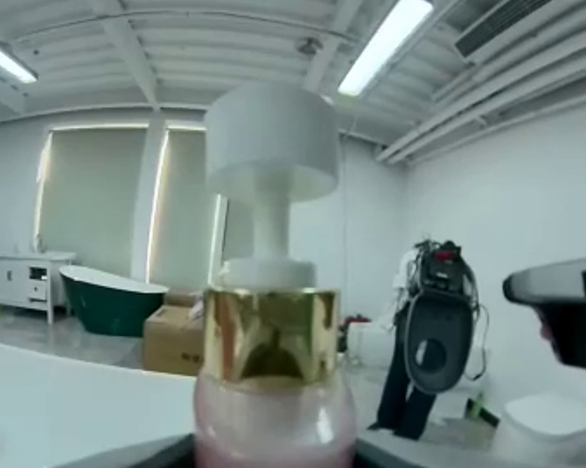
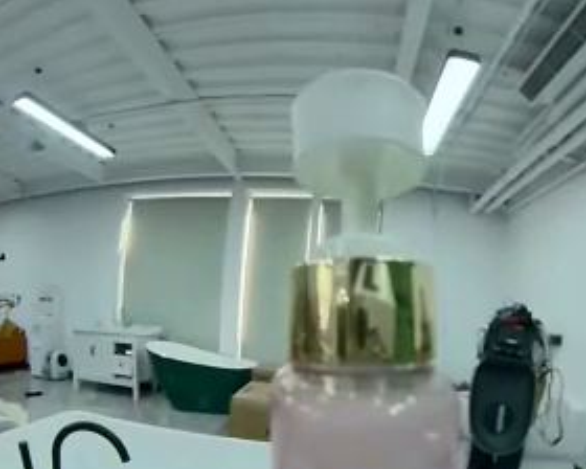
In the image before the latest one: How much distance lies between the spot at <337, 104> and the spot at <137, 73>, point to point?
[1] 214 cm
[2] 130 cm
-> 1
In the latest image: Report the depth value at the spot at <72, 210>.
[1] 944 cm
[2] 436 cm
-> 2
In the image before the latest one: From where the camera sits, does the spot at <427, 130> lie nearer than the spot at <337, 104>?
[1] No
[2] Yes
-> 2
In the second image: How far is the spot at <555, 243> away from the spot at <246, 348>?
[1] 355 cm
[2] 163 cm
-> 1
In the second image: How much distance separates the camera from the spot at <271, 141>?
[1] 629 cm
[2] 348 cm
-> 2
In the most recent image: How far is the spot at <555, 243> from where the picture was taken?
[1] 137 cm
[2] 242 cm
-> 2
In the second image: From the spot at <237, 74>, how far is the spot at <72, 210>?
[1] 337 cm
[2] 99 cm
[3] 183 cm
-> 1
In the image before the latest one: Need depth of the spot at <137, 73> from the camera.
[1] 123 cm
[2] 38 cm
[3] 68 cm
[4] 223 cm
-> 4
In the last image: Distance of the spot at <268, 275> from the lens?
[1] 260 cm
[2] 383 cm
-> 2
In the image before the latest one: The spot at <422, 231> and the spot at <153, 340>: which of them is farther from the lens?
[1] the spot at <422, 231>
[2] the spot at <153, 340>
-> 1
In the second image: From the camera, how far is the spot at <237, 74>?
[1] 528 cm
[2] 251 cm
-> 2
